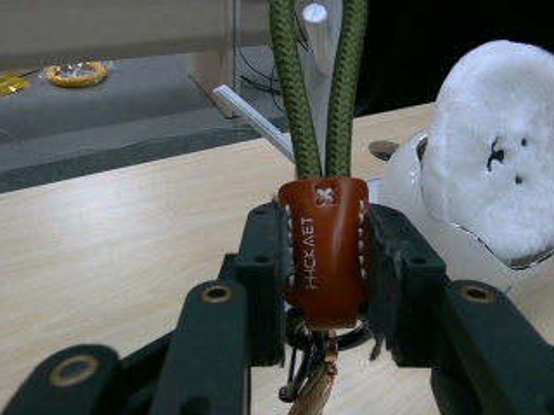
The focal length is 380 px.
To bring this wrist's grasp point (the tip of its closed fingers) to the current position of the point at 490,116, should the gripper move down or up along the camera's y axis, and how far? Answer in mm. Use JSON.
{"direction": "up", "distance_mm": 66}

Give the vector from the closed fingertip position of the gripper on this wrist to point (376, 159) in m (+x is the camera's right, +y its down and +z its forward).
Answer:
(0.106, -0.065, 0.338)

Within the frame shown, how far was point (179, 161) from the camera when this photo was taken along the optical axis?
41.6 centimetres

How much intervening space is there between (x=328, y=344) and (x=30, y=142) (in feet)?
5.883

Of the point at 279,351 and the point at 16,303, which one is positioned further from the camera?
the point at 16,303

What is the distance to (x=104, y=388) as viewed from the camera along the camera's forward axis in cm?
5.5

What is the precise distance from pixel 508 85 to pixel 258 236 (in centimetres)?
23.4

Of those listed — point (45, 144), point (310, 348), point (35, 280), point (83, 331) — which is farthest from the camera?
point (45, 144)

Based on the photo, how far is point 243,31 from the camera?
1.594 metres

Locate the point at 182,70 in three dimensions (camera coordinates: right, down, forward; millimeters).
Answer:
(-548, -804, 2217)

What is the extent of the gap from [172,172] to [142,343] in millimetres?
194

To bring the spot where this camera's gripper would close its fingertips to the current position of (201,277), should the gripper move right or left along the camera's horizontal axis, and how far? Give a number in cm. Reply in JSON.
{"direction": "left", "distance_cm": 7.4}

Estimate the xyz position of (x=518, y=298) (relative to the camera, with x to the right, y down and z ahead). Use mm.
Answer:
(203, 77, 305)

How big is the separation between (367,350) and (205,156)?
269mm

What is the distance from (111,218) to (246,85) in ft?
6.149

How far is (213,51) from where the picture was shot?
1750mm

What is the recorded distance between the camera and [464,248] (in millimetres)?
233

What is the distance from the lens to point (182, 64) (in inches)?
89.34

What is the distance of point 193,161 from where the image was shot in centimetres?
41.7

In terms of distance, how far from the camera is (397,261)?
0.077 m

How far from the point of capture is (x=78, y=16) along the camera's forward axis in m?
1.294

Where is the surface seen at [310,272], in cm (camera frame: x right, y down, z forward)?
(0.8, 1.6, 9.3)

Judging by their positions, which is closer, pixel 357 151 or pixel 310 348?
pixel 310 348

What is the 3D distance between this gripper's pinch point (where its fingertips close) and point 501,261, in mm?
178

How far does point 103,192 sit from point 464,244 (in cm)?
31.8

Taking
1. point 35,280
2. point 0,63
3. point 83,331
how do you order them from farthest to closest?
point 0,63 > point 35,280 > point 83,331
